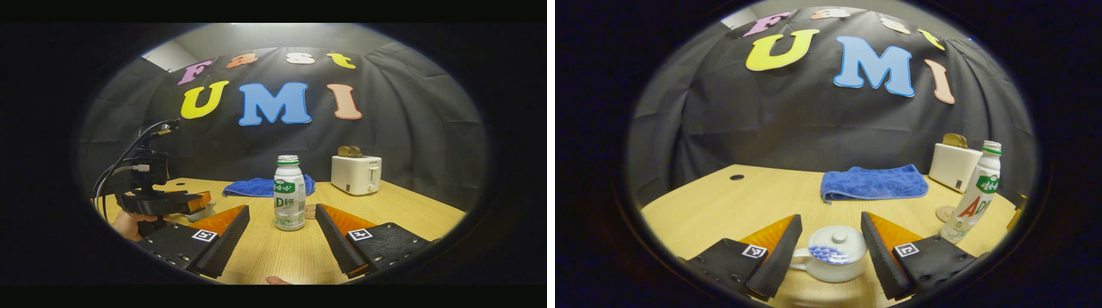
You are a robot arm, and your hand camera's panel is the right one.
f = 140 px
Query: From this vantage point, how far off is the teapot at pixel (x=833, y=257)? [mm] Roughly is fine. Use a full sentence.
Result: The depth at the teapot at pixel (x=833, y=257) is 87 millimeters.
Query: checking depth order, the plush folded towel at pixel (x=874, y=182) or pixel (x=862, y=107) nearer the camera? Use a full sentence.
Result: Looking at the plush folded towel at pixel (x=874, y=182) and pixel (x=862, y=107), what sits nearer the lens is the plush folded towel at pixel (x=874, y=182).
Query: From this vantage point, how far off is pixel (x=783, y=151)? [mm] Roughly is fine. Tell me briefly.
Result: Pixel (x=783, y=151) is at a depth of 515 millimeters.
